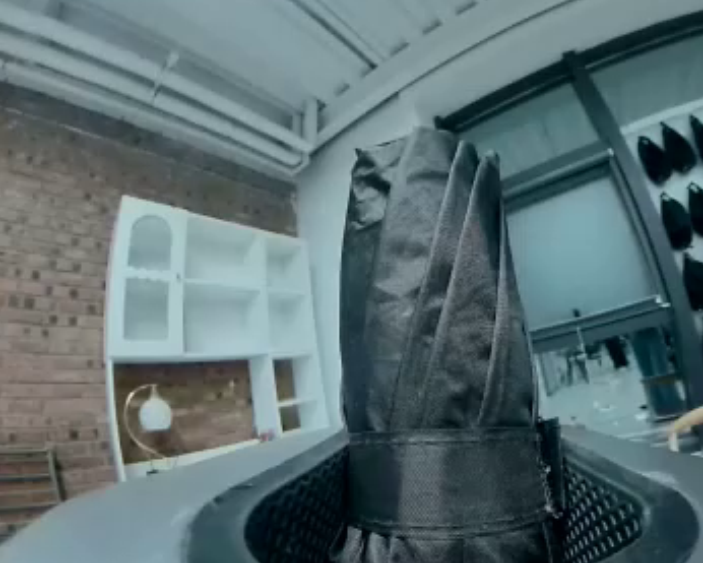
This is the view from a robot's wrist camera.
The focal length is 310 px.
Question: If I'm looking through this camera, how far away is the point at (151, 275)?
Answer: I'd estimate 122 cm.

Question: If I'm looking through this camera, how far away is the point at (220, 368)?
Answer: I'd estimate 162 cm.

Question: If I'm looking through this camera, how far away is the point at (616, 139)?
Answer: I'd estimate 104 cm.

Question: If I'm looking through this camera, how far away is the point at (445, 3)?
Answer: I'd estimate 132 cm.

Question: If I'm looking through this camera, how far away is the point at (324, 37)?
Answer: I'd estimate 155 cm.

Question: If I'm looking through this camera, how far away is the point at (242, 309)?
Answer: I'd estimate 172 cm.

